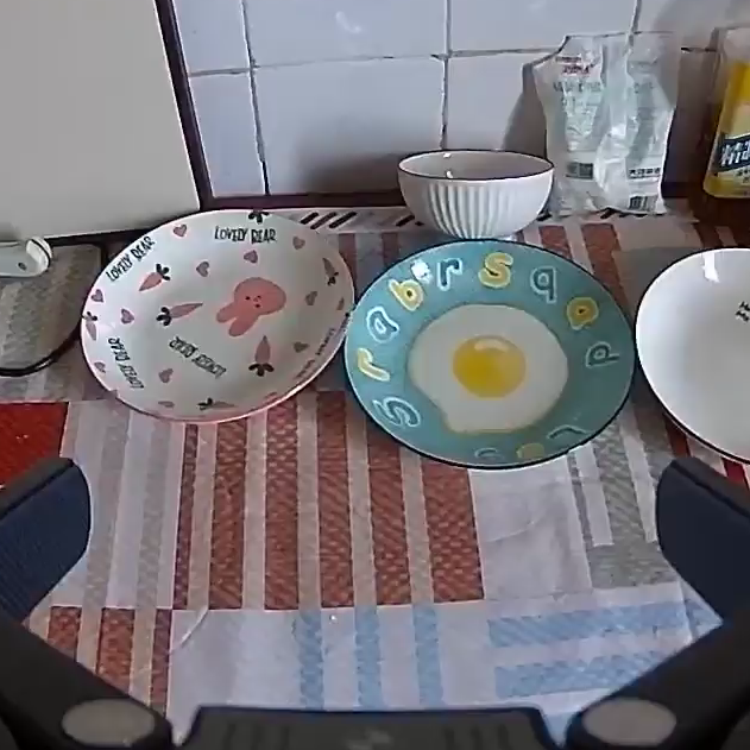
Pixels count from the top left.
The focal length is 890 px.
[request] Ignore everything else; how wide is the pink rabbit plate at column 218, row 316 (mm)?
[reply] 197 mm.
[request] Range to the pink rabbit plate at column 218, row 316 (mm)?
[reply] 659 mm.
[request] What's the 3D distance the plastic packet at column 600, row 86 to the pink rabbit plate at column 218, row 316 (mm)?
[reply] 347 mm.
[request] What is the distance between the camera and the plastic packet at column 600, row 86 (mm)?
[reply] 674 mm.
